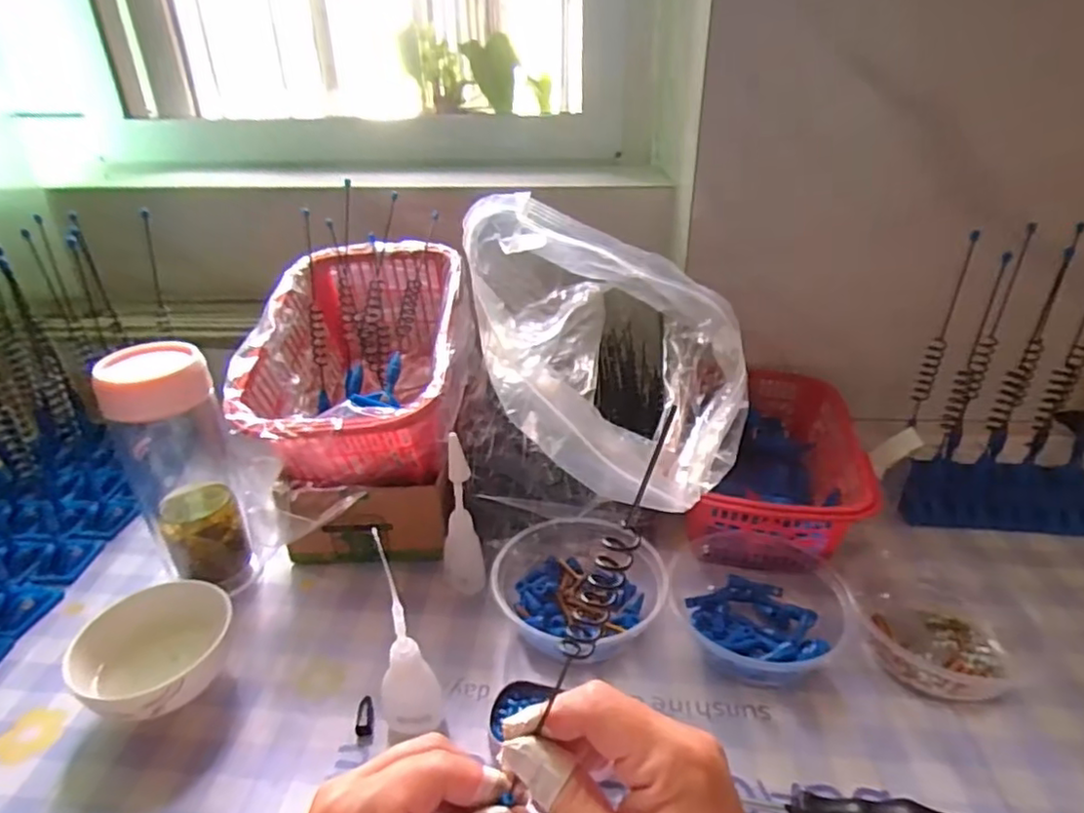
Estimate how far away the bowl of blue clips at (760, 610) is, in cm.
42.9
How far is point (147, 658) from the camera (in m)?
0.367
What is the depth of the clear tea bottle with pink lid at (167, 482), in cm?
45.1
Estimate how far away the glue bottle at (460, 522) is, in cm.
45.4
